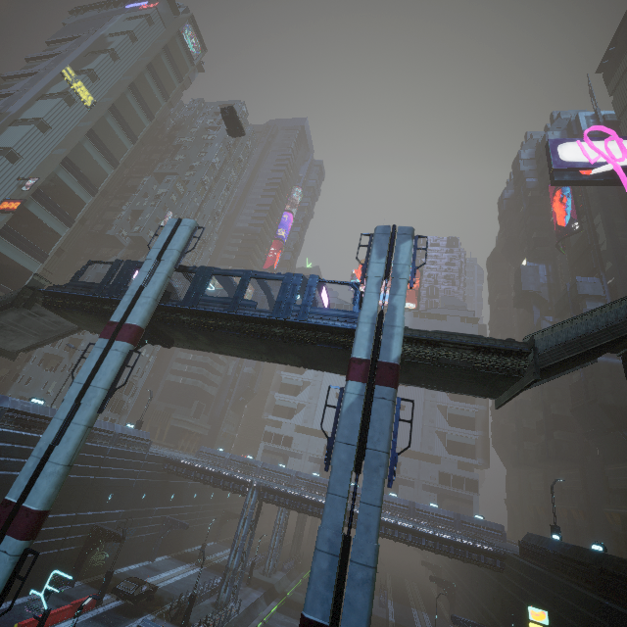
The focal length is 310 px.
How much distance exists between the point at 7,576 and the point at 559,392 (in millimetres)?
62989

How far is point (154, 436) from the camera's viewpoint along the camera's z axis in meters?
66.6

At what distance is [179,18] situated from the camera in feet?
192

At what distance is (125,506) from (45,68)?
6587 centimetres

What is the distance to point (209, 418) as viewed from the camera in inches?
2987

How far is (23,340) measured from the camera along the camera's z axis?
25500 mm

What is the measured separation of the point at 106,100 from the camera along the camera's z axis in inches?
1825

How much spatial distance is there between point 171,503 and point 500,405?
1766 inches

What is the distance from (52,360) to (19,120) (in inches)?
1326

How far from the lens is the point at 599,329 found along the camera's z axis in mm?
14336

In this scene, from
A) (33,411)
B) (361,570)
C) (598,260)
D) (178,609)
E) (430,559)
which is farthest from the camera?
(430,559)

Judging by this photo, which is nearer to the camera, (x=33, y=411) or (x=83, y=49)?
(x=33, y=411)

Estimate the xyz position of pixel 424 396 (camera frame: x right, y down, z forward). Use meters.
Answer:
(27.09, 20.17, 76.38)

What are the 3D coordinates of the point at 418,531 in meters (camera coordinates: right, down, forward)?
(10.66, 22.05, 31.72)

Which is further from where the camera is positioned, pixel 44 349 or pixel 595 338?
pixel 44 349

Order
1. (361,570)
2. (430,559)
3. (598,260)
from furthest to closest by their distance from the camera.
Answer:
(430,559) → (598,260) → (361,570)

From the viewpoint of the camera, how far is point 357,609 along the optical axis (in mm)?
9961

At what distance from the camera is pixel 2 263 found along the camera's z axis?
117 ft

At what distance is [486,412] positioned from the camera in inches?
2945

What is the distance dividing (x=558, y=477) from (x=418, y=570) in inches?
1791

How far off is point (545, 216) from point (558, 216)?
8.87 m

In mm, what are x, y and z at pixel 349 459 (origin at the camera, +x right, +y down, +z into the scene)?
(1380, 5654, 12102)

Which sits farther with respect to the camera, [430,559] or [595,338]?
[430,559]
